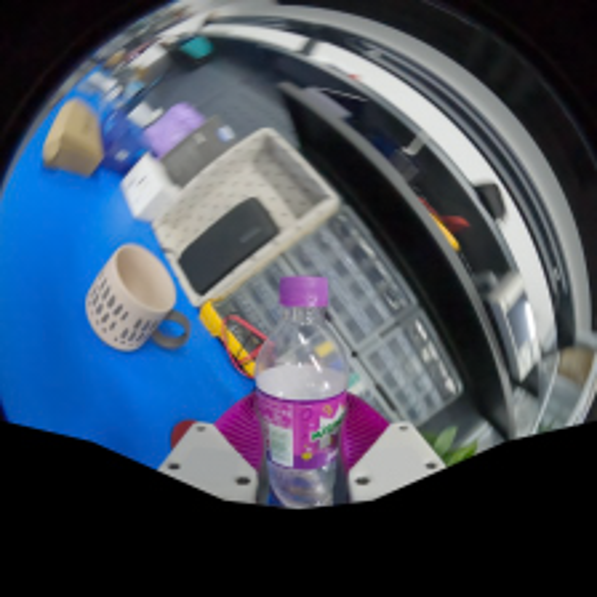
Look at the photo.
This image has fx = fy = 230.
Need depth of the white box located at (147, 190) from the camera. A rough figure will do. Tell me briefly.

Depth: 15 in.

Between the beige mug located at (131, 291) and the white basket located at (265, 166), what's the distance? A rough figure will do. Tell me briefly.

Looks like 16 in.

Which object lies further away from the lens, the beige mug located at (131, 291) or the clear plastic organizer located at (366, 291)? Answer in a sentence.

The clear plastic organizer lies farther out.

